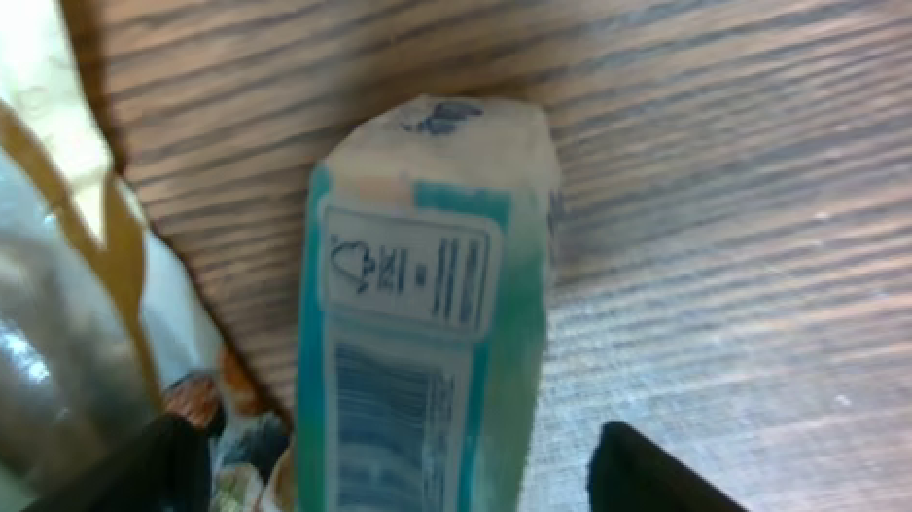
Q: how far the teal Kleenex pack near (436, 185) from gripper fingers
A: 2.0 in
